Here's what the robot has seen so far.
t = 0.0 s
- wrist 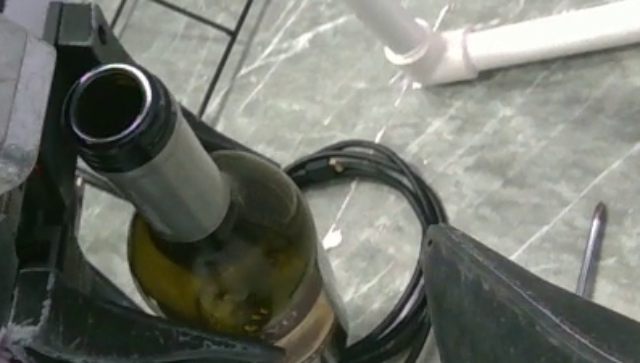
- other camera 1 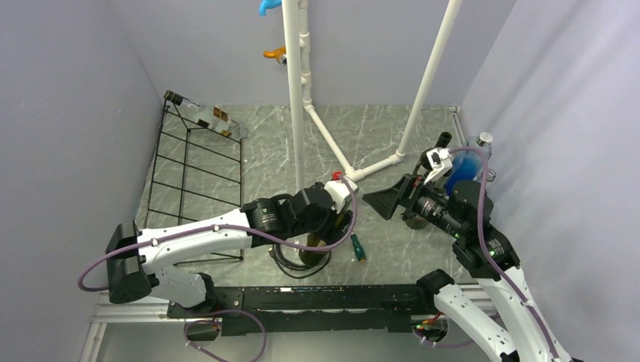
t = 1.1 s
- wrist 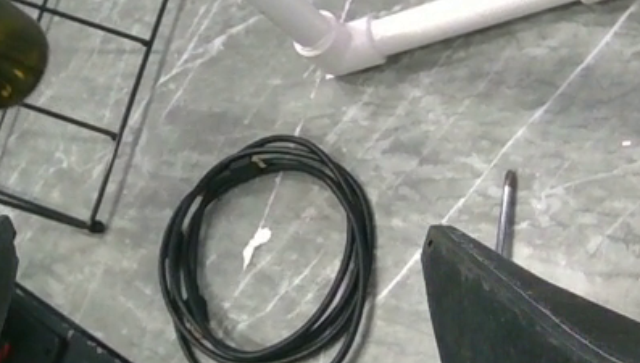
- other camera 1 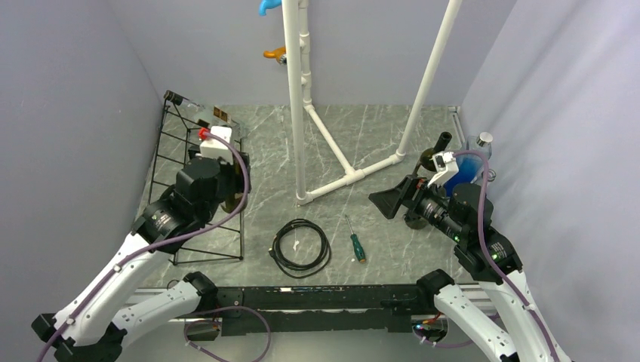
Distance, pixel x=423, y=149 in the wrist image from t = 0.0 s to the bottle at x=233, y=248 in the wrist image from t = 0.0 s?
The distance of pixel x=423, y=149 in the wrist image from t = 0.0 s from the bottle at x=233, y=248 in the wrist image from t = 0.0 s is about 26.2 centimeters.
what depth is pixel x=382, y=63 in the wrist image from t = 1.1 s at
The distance from the camera to pixel x=382, y=63 in the wrist image from t = 1.1 s is 48.4 centimeters.
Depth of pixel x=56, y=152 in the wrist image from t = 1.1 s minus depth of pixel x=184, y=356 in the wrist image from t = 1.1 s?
Along the optical axis, pixel x=56, y=152 in the wrist image from t = 1.1 s is offset behind pixel x=184, y=356 in the wrist image from t = 1.1 s by 14.4 centimeters.
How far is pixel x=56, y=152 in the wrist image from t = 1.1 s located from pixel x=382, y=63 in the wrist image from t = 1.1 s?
The distance of pixel x=56, y=152 in the wrist image from t = 1.1 s from pixel x=382, y=63 in the wrist image from t = 1.1 s is about 34.5 centimeters.
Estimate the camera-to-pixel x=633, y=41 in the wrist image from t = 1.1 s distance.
Pixel x=633, y=41 in the wrist image from t = 1.1 s sits 40.9 centimeters from the camera.
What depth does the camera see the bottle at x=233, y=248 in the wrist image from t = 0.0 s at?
The camera is separated from the bottle at x=233, y=248 in the wrist image from t = 0.0 s by 25.0 centimeters.
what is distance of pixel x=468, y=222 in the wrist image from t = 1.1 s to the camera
From the lens, pixel x=468, y=222 in the wrist image from t = 1.1 s is about 42.9 centimeters away.
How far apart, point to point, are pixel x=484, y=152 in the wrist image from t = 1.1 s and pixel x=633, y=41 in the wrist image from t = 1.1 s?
The actual distance between pixel x=484, y=152 in the wrist image from t = 1.1 s and pixel x=633, y=41 in the wrist image from t = 1.1 s is close to 10.2 centimeters.
